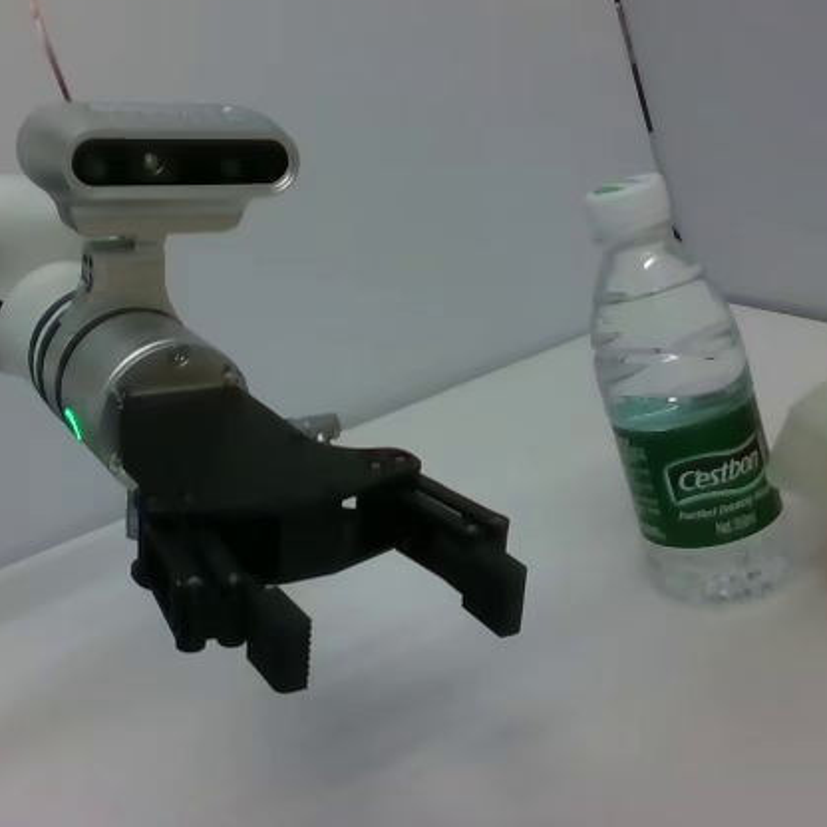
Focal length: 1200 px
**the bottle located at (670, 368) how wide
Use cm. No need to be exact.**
around 6 cm

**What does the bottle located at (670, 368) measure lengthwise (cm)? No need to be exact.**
around 18 cm

